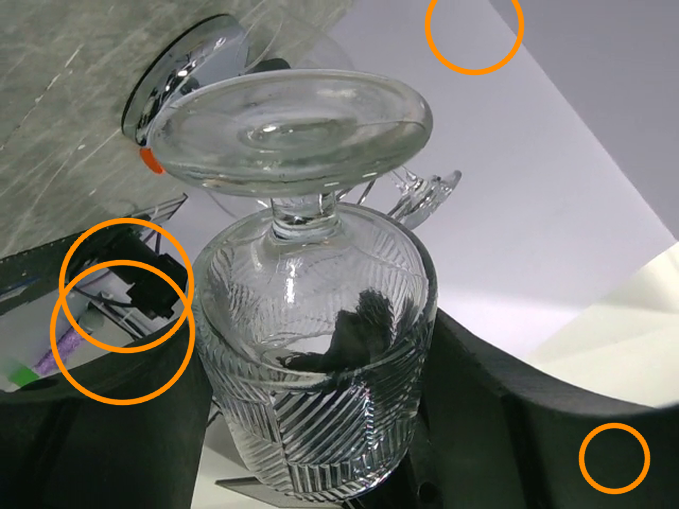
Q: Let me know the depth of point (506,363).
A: That's 0.088 metres.
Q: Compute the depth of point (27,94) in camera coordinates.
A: About 0.227 metres.
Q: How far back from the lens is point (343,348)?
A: Roughly 0.100 metres from the viewpoint.
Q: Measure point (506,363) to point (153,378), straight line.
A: Around 0.074 metres, point to point.
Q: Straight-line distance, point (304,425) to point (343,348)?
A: 0.025 metres
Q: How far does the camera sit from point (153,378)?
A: About 0.084 metres.
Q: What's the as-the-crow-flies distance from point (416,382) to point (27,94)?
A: ~0.257 metres
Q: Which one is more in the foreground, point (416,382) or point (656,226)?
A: Point (416,382) is in front.
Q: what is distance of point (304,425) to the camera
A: Estimated at 0.106 metres.
